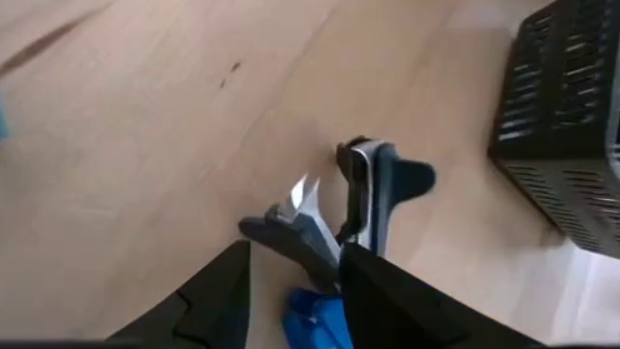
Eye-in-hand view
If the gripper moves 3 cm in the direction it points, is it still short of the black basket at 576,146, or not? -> yes
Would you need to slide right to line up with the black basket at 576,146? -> yes
